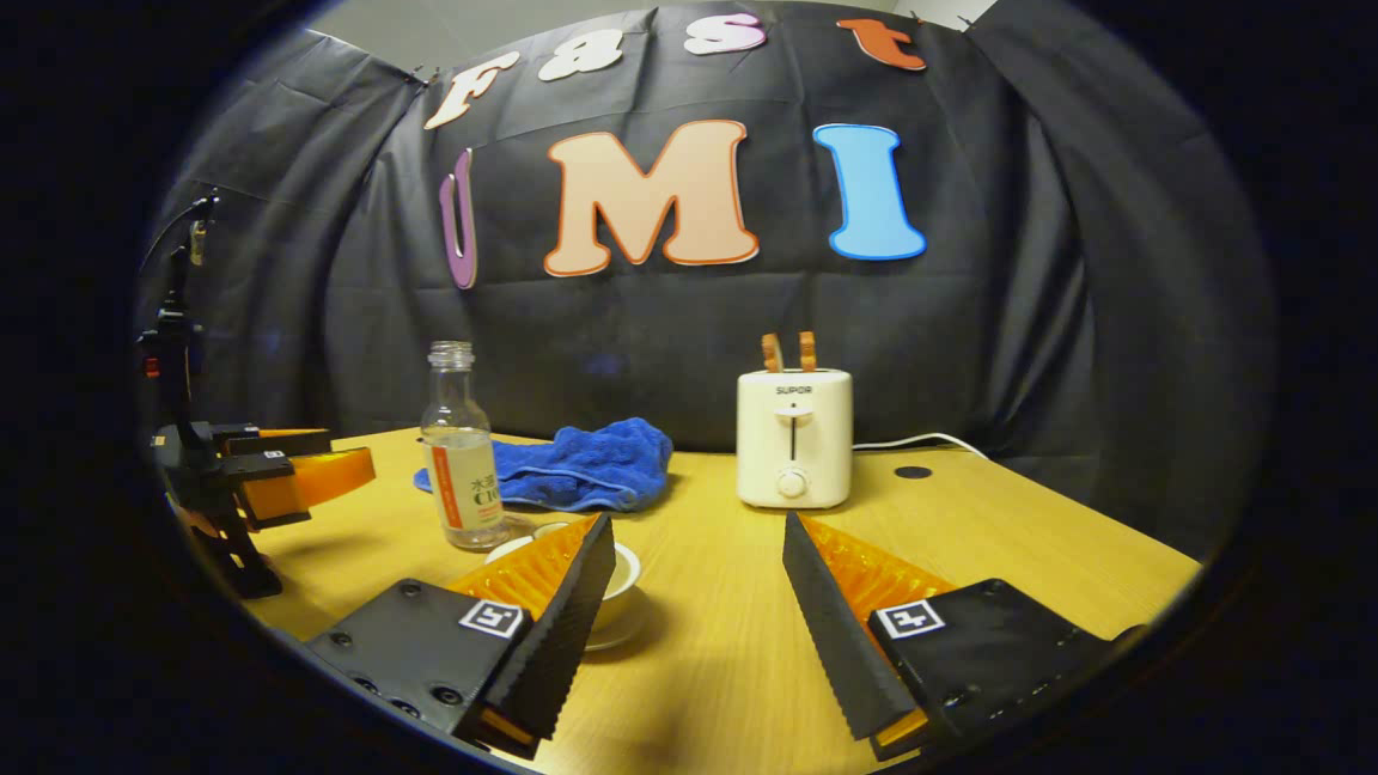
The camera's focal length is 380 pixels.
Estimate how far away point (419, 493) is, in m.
0.354
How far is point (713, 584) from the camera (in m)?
0.250
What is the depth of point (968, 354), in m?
0.563
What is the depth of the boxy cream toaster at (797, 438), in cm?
42.3
